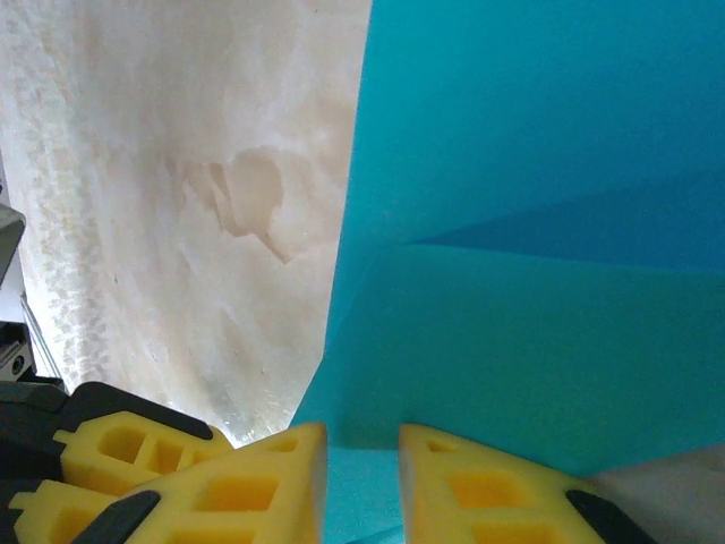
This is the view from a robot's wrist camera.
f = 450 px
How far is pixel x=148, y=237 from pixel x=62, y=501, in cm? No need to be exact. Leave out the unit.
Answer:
12
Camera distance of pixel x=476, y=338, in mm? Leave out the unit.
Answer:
74
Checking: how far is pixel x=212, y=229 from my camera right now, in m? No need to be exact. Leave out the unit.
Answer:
0.15
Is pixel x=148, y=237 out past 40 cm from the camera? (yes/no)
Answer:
no
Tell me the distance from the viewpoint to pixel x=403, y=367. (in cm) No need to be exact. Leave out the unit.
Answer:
8
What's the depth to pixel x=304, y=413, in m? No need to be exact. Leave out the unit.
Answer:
0.10
